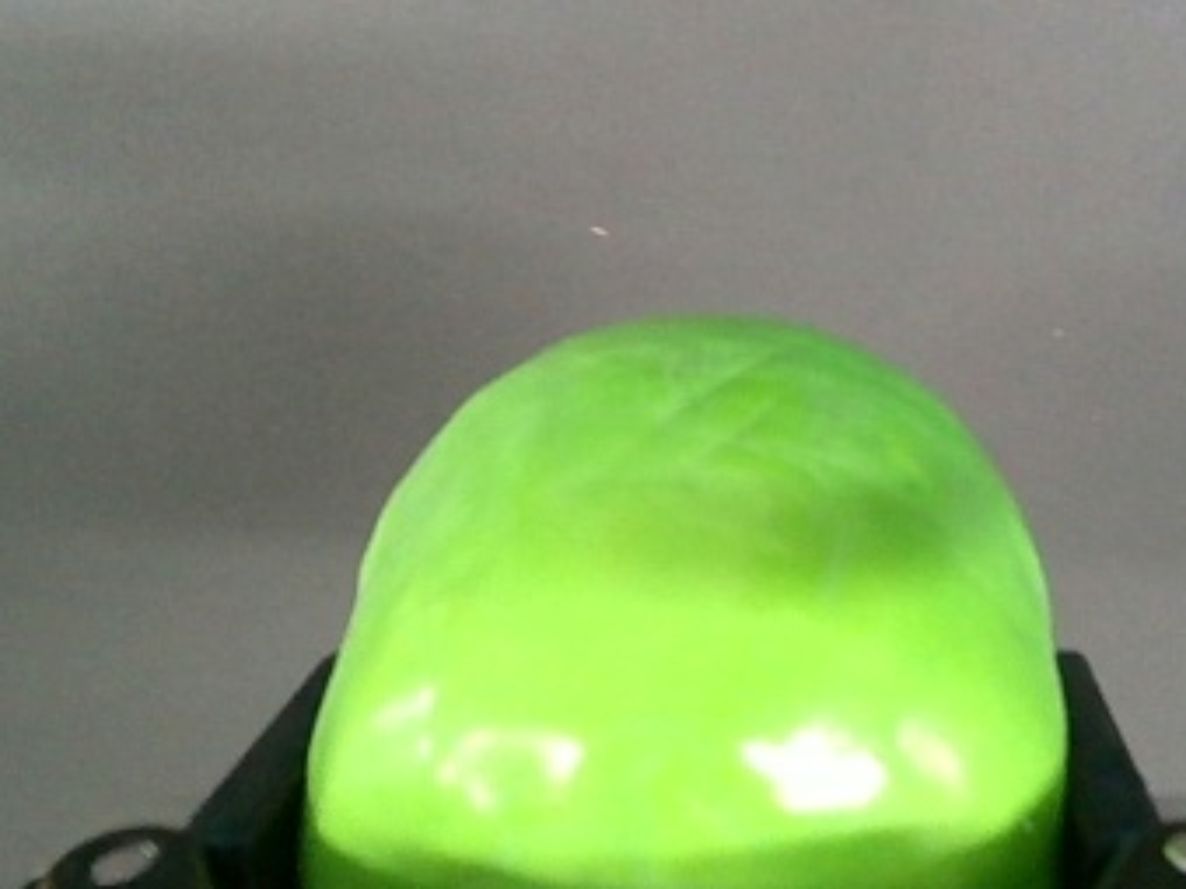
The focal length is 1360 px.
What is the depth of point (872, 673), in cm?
12.1
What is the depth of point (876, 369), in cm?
16.0
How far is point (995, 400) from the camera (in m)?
0.346
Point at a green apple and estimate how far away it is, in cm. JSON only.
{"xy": [690, 764], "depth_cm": 11.6}
